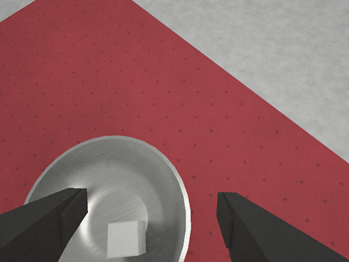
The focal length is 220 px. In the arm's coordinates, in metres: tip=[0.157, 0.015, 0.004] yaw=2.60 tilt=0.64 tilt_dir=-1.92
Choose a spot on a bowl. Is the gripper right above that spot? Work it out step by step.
Bowl: pixel (120, 196)
Going straight down, the gripper lands at: (172, 212)
Gap right in the picture ≈ -0.053 m
Gap up in the picture ≈ 0.014 m
Picture right, in the arm's axes = (cos(yaw), sin(yaw)) = (cos(2.60), sin(2.60)) = (-0.857, 0.516)
Picture up, in the arm's axes = (-sin(yaw), cos(yaw)) = (-0.516, -0.857)
Move = gap right × picture right + gap up × picture up = -0.053 × (-0.857, 0.516) + 0.014 × (-0.516, -0.857) = (0.038, -0.039) m
Target = tip + move = (0.157, 0.015) + (0.038, -0.039) = (0.195, -0.024) m
Length of the move = √(0.038² + (-0.039)²) = 0.054 m
Lined up (within 0.02 m)? 0.054 ≥ 0.02, so no
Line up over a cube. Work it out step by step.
Cube: pixel (126, 239)
Going straight down, the gripper lands at: (172, 212)
Gap right in the picture ≈ -0.034 m
Gap up in the picture ≈ -0.021 m
Picture right, in the arm's axes = (cos(yaw), sin(yaw)) = (cos(2.60), sin(2.60)) = (-0.857, 0.516)
Picture up, in the arm's axes = (-sin(yaw), cos(yaw)) = (-0.516, -0.857)
Move = gap right × picture right + gap up × picture up = -0.034 × (-0.857, 0.516) + (-0.021) × (-0.516, -0.857) = (0.040, 0.000) m
Target = tip + move = (0.157, 0.015) + (0.040, 0.000) = (0.197, 0.015) m
Length of the move = √(0.040² + 0.000²) = 0.040 m
Lined up before the move (within 0.02 m)? 0.040 ≥ 0.02, so no
